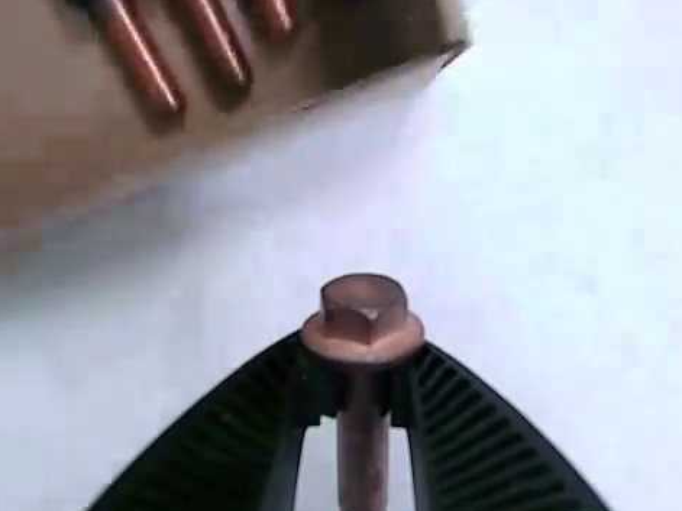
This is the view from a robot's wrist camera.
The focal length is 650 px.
Need the farther of the copper bolt located at (x=361, y=324) and pixel (x=132, y=45) from the camera. Return JSON. -> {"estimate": "pixel (x=132, y=45)"}
What depth would a depth sensor at the camera report for the cardboard box located at (x=13, y=149) in cm? Return JSON. -> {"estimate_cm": 18.6}
Based on this photo, what's the distance between pixel (x=510, y=220) and the copper bolt located at (x=361, y=324) in cm? Return JSON. -> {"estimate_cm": 8.9}
Report the depth value at pixel (x=510, y=220). I need it in cm. Return JSON. -> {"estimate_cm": 18.9}
